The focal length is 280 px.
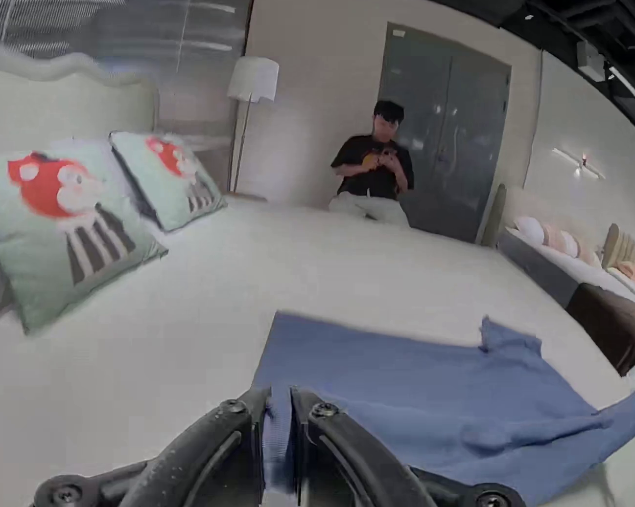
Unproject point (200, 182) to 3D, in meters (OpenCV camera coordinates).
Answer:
(-0.442, -0.283, 0.992)

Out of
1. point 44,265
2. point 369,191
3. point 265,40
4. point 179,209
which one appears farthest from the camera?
point 265,40

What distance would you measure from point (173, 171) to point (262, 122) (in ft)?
6.699

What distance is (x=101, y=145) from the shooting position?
0.712 meters

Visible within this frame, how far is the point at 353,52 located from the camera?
234.0cm

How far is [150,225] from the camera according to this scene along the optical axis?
801mm

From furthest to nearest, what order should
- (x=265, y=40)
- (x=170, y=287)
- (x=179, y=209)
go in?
1. (x=265, y=40)
2. (x=179, y=209)
3. (x=170, y=287)

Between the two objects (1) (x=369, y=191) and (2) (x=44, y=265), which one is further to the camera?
(1) (x=369, y=191)

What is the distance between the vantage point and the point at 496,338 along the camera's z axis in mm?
549

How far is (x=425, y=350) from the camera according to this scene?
490 millimetres

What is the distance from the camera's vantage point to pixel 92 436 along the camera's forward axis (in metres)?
0.203

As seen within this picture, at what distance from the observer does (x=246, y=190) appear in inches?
111.99

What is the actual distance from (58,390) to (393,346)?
555 millimetres

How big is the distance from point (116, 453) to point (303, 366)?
0.292 m

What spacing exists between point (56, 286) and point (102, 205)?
222 millimetres

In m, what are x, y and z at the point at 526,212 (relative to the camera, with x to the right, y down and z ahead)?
(2.330, -0.490, 2.558)

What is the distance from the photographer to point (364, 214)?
1600 millimetres

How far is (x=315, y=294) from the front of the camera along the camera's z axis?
61.5cm

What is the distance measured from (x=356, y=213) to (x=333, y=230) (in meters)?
0.532

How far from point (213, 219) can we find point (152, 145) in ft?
1.171

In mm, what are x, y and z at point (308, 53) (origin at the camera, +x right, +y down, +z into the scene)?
(-32, -2031, 2363)

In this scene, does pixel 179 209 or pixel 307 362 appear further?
pixel 179 209

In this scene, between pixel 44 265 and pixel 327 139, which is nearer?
pixel 44 265
